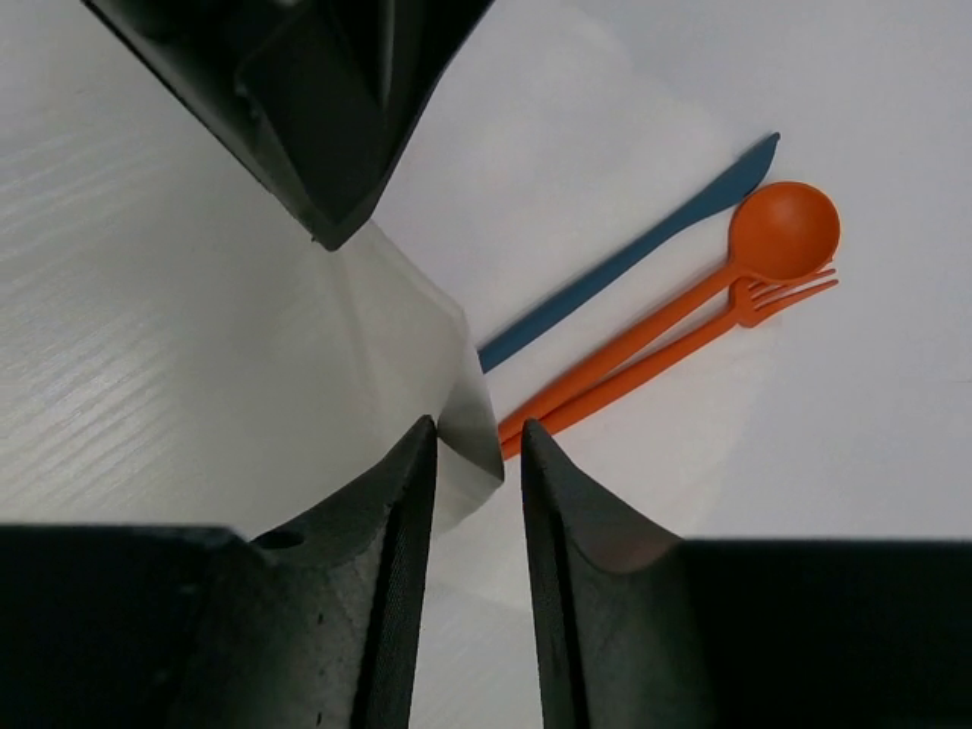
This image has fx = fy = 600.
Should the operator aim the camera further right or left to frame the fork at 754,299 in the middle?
right
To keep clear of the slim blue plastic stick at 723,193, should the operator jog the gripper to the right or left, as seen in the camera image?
left
